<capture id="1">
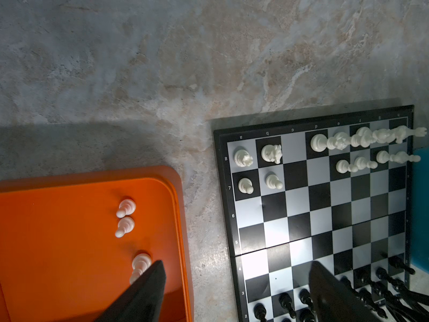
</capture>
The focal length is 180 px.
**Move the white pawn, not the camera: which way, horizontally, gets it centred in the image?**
Right.

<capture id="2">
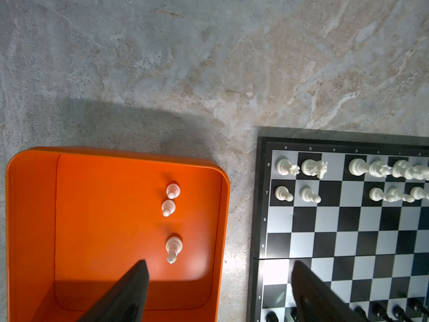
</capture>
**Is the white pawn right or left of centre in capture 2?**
Right.

